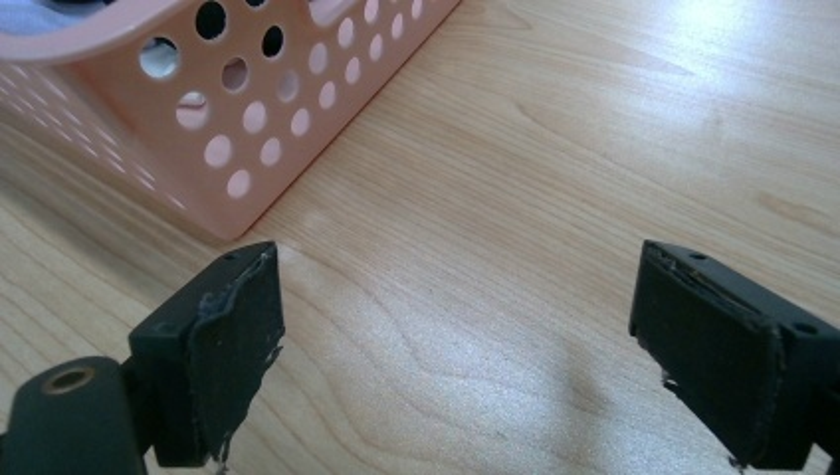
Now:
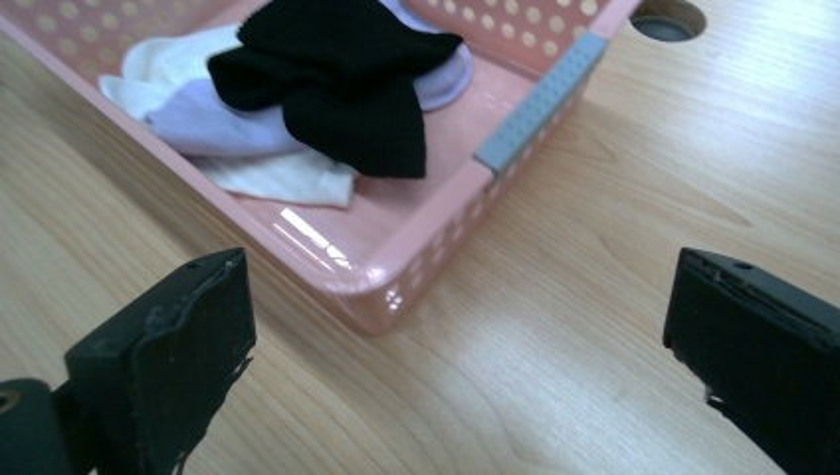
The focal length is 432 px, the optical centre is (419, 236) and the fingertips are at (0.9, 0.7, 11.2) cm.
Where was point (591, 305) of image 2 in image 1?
[511, 177]
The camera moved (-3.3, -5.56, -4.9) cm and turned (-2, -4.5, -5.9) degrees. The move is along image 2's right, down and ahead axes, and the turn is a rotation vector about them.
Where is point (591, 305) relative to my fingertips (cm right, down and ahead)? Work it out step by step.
Match in image 1: (511, 177)
Lens distortion: small
Without the rotation = (511, 177) rotated by (2, 4.5, 5.9) degrees = (554, 172)
Shift in y = 172 − 305 = -133 px
Pixels from centre = 172 − 236 = -64 px
Depth = (focal length × move down − pixels from centre × move ahead) / shift = (432 × (-5.56) − (-64) × (-4.9)) / (-133) = (-2401.92 − 313.6) / (-133) = -2715.52 / (-133) = 20.4 cm
Right of the camera = (x − centre x) × depth / focal length = (591 − 419) × 20.4 / 432 = 8.1 cm
Down from the camera = (y − centre y) × depth / focal length = (305 − 236) × 20.4 / 432 = 3.3 cm
Offset = (right, down, depth) − fingertips = (8.1, 3.3, 20.4) − (0.9, 0.7, 11.2) = (7.2, 2.6, 9.2) cm
Between the fingers? no
